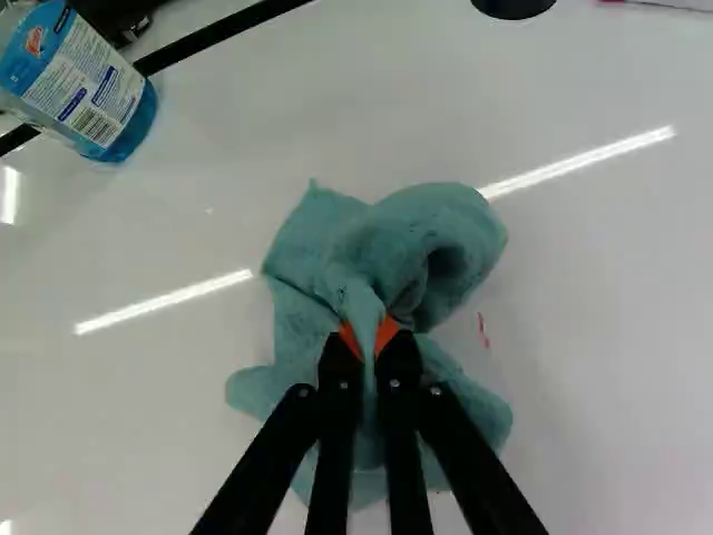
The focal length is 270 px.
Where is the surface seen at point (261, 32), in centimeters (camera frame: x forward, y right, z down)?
(30.6, -12.4, -28.8)

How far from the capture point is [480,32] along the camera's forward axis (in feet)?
0.855

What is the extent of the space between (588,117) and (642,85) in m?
0.060

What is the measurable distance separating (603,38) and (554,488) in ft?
1.272

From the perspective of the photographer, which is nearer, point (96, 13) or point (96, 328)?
point (96, 328)

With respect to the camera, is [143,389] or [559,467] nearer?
[559,467]

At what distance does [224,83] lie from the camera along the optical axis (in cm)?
29.8

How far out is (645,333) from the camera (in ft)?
0.613

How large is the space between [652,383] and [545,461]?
3.66 inches

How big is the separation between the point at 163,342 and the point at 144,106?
0.262 meters

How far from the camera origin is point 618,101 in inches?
8.86

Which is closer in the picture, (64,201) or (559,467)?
(559,467)

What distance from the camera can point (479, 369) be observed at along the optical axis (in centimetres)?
19.9

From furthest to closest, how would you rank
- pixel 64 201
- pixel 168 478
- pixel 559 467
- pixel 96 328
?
pixel 64 201
pixel 96 328
pixel 168 478
pixel 559 467

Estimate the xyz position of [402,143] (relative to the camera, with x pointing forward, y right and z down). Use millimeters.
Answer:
(249, 33, -126)

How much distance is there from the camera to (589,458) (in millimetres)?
176

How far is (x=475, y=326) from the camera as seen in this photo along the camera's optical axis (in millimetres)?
206

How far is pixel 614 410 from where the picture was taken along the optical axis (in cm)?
18.0

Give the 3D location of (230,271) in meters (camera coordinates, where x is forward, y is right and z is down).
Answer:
(0.247, -0.128, -0.006)

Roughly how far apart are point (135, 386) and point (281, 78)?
33.9 centimetres

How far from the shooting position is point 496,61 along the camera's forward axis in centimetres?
25.1

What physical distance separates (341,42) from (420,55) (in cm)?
8.9

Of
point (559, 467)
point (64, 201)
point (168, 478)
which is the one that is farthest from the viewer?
point (64, 201)
